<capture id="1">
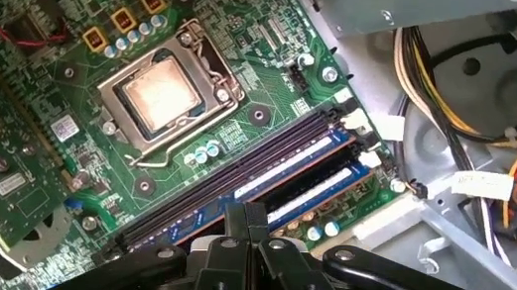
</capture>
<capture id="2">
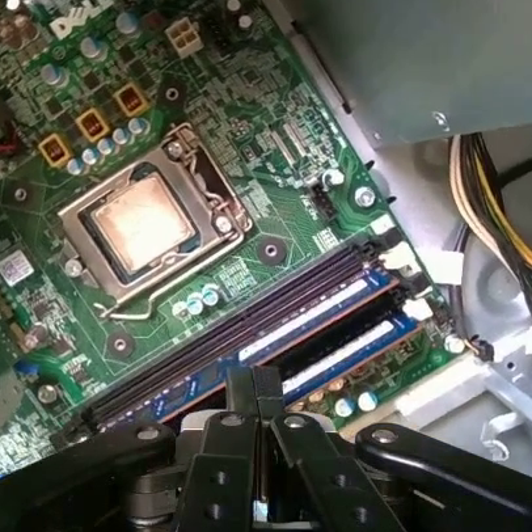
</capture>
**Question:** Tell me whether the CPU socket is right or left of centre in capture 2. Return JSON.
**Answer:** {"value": "left"}

